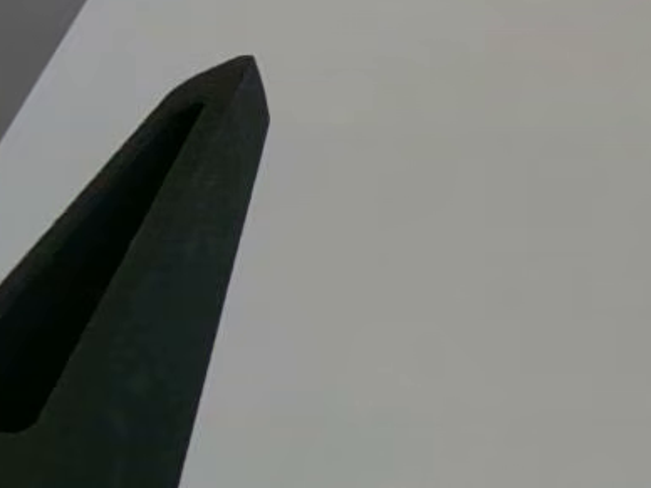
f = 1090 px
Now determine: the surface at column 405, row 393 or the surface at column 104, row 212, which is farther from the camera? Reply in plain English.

The surface at column 405, row 393, by depth.

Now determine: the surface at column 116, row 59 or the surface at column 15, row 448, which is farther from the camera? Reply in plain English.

The surface at column 116, row 59, by depth.

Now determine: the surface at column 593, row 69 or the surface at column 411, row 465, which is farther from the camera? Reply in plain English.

The surface at column 593, row 69, by depth.

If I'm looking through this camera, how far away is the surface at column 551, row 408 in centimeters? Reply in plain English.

About 31.5 cm.

